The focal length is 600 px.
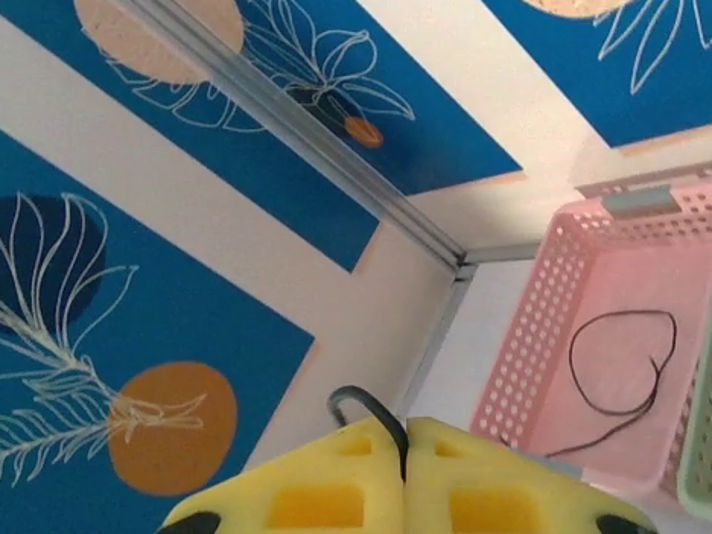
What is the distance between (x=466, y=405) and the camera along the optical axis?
737 mm

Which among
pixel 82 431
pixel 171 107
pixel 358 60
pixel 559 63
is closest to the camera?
pixel 559 63

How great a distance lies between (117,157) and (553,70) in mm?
523

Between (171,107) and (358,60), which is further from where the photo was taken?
(171,107)

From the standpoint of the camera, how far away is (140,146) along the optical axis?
0.762 m

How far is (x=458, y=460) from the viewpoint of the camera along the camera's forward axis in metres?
0.077

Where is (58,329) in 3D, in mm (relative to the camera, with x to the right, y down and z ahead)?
(-339, 70, 711)

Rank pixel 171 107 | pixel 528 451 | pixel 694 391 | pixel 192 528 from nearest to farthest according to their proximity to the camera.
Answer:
1. pixel 192 528
2. pixel 694 391
3. pixel 528 451
4. pixel 171 107

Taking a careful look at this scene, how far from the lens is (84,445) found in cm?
72.0

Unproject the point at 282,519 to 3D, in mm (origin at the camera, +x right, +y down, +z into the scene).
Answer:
(-9, 30, 72)

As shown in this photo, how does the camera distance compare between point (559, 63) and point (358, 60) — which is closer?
point (559, 63)

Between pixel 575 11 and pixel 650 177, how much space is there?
214 mm

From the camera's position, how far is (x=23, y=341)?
0.694m

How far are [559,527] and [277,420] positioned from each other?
2.634 ft

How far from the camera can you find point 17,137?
698mm

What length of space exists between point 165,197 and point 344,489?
75.0 cm

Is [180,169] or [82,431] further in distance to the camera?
[180,169]

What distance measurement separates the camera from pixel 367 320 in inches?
35.86

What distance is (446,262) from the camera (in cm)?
97.2

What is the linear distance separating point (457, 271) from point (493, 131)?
13.77 inches

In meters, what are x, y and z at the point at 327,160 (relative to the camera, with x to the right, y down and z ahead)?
(-0.040, -0.156, 0.871)

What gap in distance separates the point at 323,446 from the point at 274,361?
768 mm

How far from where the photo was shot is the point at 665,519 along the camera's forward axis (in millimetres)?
475
